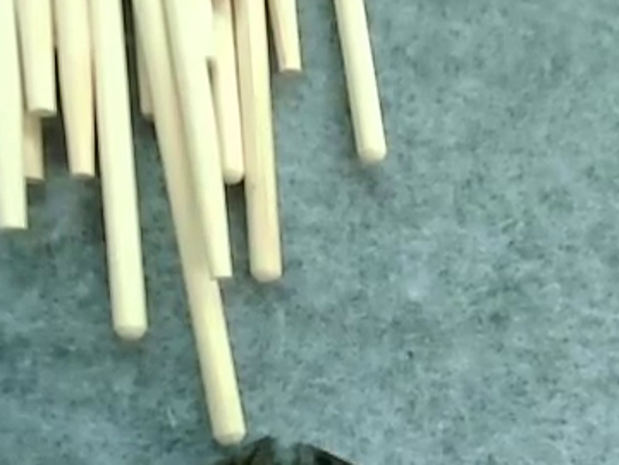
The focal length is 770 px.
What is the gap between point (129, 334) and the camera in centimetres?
15.8

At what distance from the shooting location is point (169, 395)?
16.2 cm

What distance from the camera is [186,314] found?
16.6cm

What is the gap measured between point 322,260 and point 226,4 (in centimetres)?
5.9

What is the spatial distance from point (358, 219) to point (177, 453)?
6.7 cm

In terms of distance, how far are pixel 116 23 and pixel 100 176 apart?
3.2cm

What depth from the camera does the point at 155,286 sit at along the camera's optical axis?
16.7 centimetres

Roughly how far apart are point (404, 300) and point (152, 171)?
0.210ft

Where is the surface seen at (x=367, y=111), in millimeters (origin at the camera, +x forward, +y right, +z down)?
(182, 13, -28)

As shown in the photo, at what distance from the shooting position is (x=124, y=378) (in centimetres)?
16.2

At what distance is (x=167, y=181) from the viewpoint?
166mm

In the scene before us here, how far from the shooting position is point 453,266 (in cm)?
18.6

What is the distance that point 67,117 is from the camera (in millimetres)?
166

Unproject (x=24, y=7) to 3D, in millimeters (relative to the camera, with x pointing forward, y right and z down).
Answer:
(166, -57, -45)

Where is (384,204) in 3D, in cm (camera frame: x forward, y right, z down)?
(18.5, 1.8, -0.7)

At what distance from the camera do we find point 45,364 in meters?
0.160

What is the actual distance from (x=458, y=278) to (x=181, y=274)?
6.6cm

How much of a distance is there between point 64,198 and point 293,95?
0.185 feet
